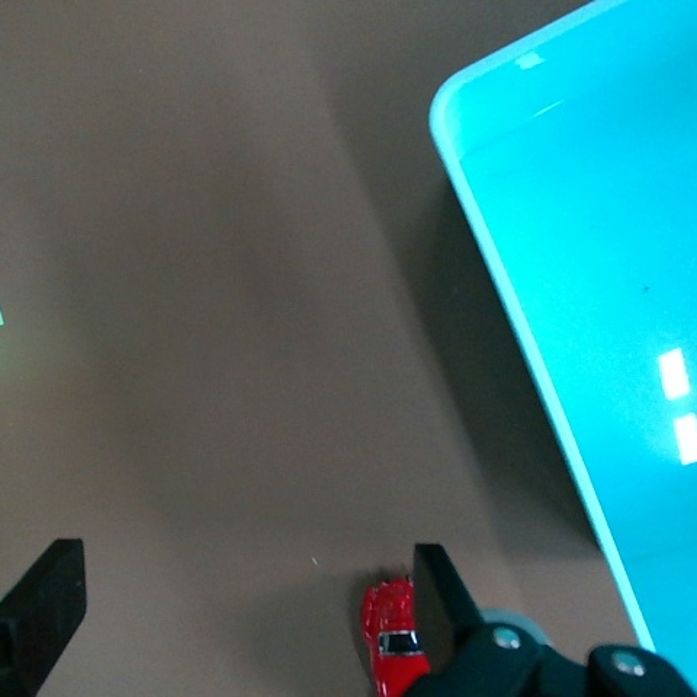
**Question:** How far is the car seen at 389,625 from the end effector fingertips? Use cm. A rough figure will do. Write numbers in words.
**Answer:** seventeen centimetres

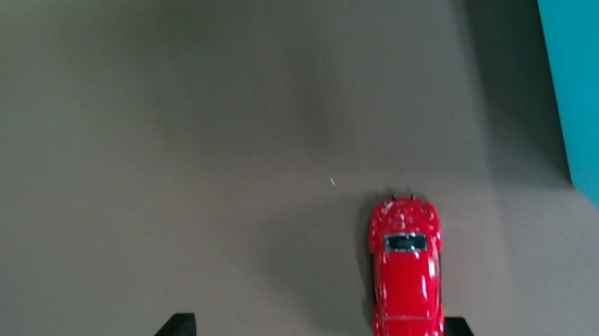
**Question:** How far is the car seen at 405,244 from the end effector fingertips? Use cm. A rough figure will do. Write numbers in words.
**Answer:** ten centimetres

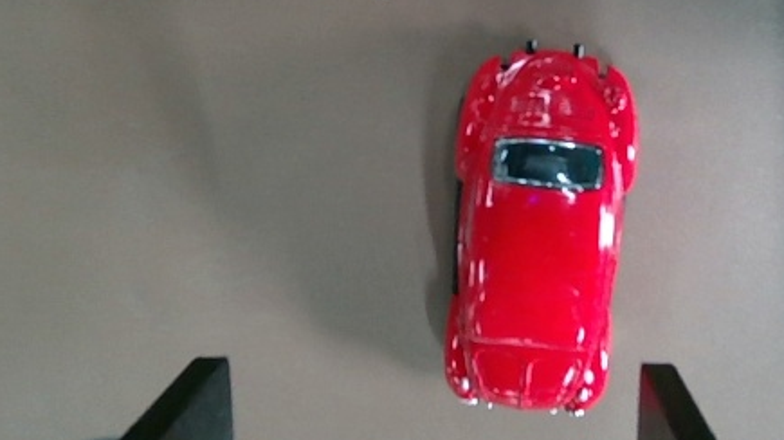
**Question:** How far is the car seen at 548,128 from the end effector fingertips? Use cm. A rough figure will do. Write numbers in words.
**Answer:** six centimetres

